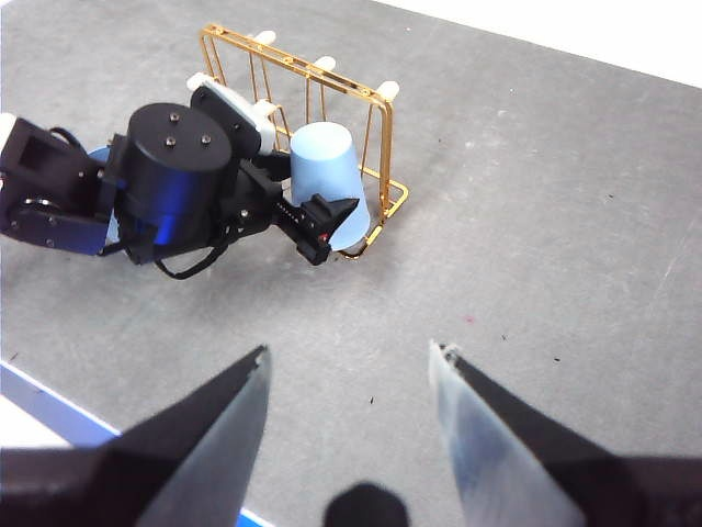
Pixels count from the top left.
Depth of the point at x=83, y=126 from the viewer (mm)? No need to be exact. 658 mm
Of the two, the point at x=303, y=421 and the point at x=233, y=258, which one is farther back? the point at x=233, y=258
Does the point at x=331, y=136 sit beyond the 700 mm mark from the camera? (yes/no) no
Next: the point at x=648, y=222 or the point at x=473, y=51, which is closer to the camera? the point at x=648, y=222
